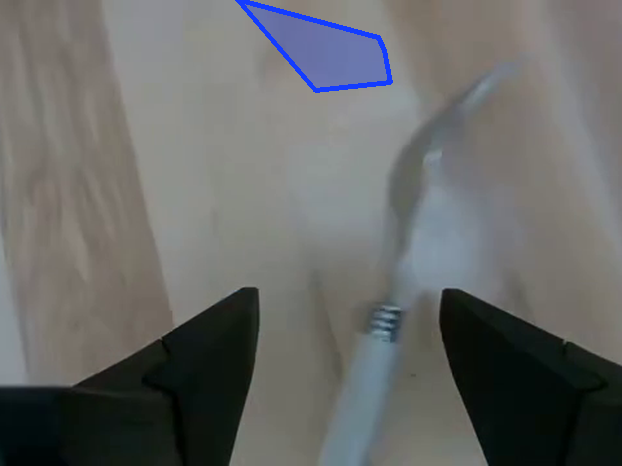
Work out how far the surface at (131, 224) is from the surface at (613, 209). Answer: 5.7 in
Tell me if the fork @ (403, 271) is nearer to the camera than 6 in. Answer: yep
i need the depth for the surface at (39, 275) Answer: 5.1 in
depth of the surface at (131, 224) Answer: 5.1 in
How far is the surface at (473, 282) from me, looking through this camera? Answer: 4.8 in
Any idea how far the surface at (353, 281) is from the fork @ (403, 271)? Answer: 0.6 in
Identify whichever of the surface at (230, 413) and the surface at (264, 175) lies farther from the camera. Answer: the surface at (264, 175)
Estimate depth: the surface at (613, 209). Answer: 4.8 in
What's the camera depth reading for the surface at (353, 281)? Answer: 4.9 in
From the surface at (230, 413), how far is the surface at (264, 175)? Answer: 2.8 in
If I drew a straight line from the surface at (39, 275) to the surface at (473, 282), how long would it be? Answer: 5.2 in
